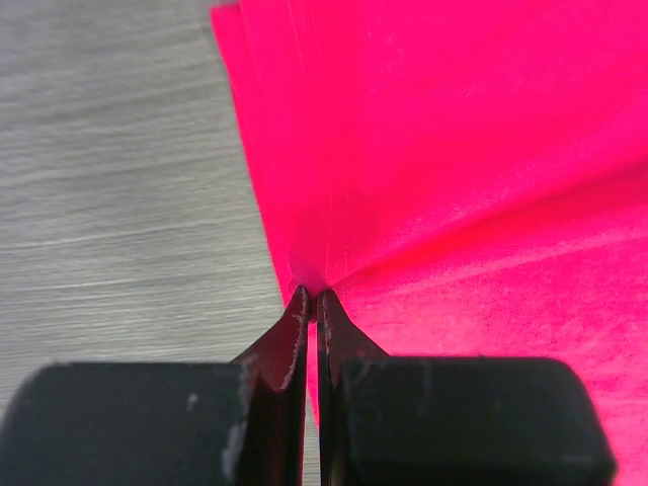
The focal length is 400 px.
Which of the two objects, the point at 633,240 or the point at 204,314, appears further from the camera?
the point at 204,314

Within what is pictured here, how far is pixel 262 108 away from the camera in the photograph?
130 mm

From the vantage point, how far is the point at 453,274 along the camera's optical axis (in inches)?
6.25

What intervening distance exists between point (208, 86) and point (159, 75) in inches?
0.71

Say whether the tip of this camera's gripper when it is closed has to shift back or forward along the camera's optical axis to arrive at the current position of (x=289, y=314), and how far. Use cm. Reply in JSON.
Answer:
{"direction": "back", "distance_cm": 3.5}

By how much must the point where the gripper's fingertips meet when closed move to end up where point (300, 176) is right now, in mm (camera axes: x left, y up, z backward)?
(5, 42, 11)

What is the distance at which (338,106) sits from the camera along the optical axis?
5.04 inches

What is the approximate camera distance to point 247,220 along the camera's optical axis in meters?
0.172

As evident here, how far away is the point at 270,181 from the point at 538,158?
9.2 centimetres

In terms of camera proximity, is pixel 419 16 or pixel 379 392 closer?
pixel 379 392

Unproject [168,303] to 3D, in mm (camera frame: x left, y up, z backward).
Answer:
(77, -28, -195)

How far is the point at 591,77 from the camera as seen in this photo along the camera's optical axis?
4.83 inches

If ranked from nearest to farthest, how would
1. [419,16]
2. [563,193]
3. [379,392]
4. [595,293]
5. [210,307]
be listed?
[379,392] → [419,16] → [563,193] → [595,293] → [210,307]

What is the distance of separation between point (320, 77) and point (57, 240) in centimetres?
14.2

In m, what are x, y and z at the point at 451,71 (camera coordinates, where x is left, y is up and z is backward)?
(-0.039, 0.054, -0.122)

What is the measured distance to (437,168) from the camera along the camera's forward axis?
0.448 feet

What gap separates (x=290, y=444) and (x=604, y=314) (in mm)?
169

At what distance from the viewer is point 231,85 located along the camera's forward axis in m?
0.145

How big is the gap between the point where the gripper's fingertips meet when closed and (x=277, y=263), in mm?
36

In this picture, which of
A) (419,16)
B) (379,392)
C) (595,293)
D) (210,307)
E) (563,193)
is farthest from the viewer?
(210,307)

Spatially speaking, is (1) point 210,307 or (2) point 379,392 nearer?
(2) point 379,392

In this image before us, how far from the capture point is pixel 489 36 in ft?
0.385

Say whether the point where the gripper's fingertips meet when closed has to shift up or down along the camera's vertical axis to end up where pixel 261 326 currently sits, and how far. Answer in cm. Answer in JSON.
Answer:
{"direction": "down", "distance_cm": 2.3}

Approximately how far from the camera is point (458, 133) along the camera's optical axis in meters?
0.131

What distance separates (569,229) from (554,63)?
6.1 centimetres

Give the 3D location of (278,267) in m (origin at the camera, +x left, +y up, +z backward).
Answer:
(0.021, -0.010, -0.180)
